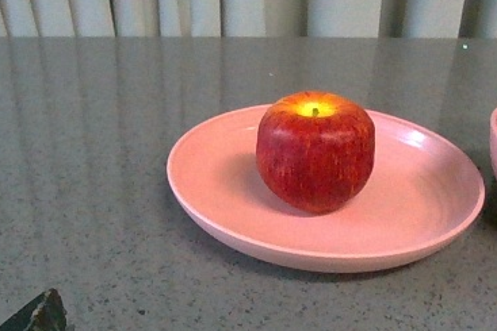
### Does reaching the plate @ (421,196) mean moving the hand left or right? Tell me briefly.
My answer: right.

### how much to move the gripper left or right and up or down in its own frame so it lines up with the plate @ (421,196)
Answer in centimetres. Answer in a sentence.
It's 11.3 cm to the right and 11.2 cm down.

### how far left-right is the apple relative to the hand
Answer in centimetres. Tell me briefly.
Something like 3.7 cm to the right.

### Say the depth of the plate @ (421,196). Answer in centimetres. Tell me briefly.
Depth: 34.9 cm.

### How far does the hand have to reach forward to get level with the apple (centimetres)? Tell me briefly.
19.3 cm in the pointing direction.

